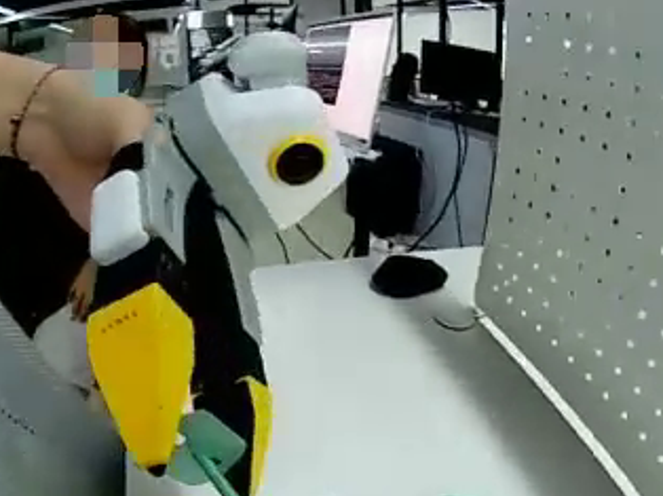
Give the depth of the point at (469, 309) relative to the camera. I need it in centimetres.
51.7
does the point at (201, 433) sit closer to the lens than the point at (554, 182) does
Write 1 for yes and 0 for no.
1
How far apart are the point at (469, 309) and the point at (554, 182) in real space, point to point, in centimetres?
20.2
Need depth of the point at (467, 391) from the camera. I need it in centimetres.
38.7
Which one is farther, camera-wise: the point at (562, 456) or the point at (237, 383)?
point at (562, 456)
Camera distance of the point at (476, 319), in centimetres?
49.8
Please compute the straight-line distance between the point at (476, 319) and the point at (201, 433). I need it in centimetres.
43.3
